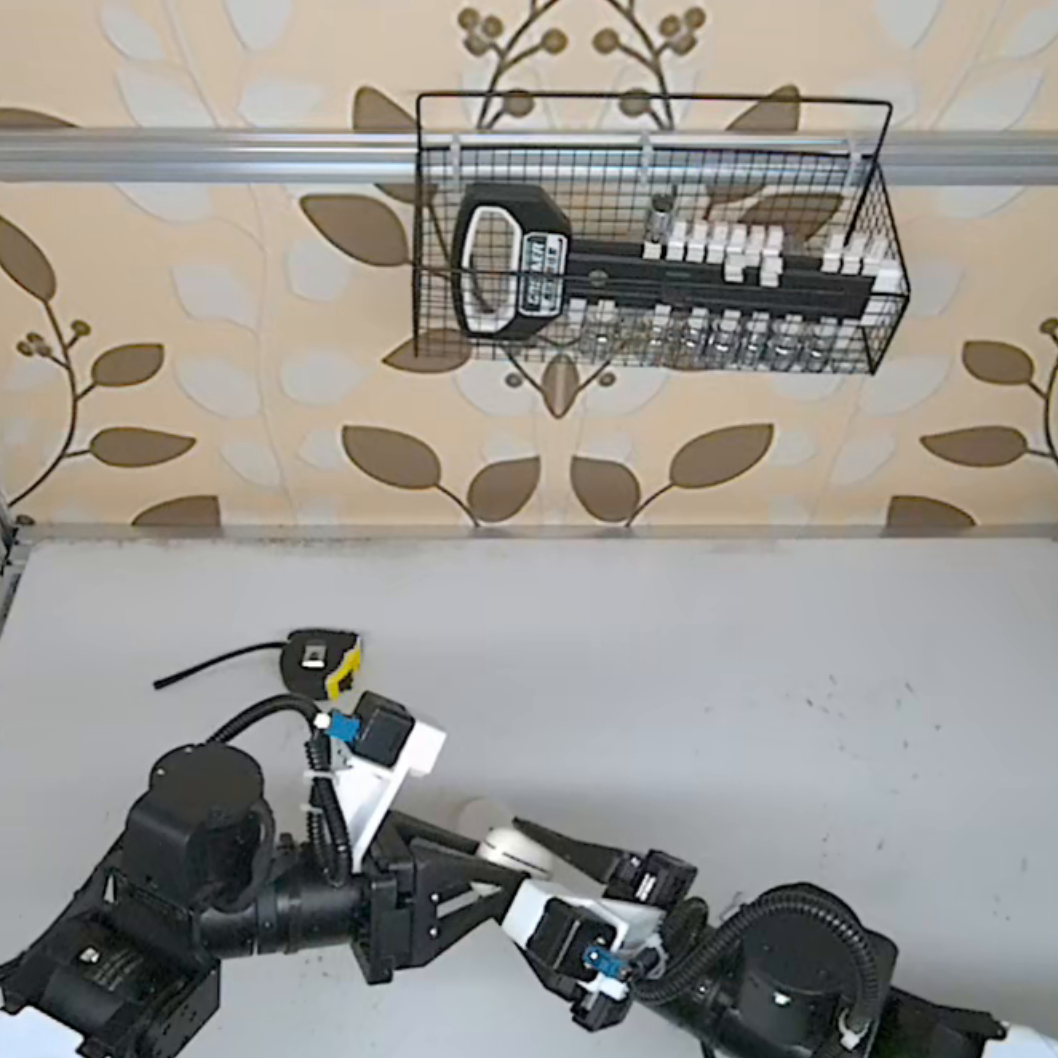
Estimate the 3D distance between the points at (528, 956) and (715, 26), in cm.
68.9
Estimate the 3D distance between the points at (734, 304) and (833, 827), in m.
0.447
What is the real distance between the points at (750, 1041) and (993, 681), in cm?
66.5
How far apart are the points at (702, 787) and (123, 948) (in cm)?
59.2
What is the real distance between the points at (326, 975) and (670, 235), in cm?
61.1
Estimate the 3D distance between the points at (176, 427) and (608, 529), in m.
0.457
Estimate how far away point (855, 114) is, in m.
0.917
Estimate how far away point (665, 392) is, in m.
1.125
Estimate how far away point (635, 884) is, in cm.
64.0
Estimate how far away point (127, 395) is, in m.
1.140
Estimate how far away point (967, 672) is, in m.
1.110
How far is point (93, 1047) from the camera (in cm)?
53.0
